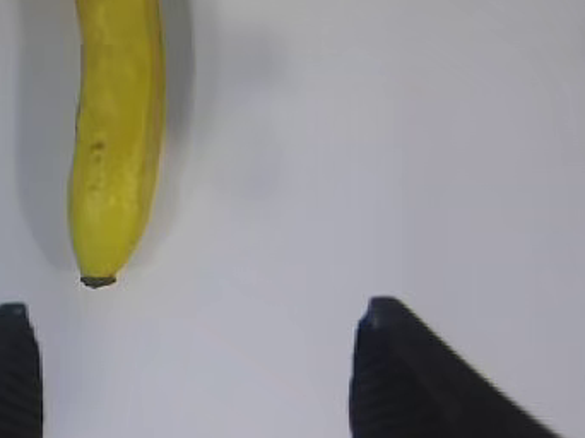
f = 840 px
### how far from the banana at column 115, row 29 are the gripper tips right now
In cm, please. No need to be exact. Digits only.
21

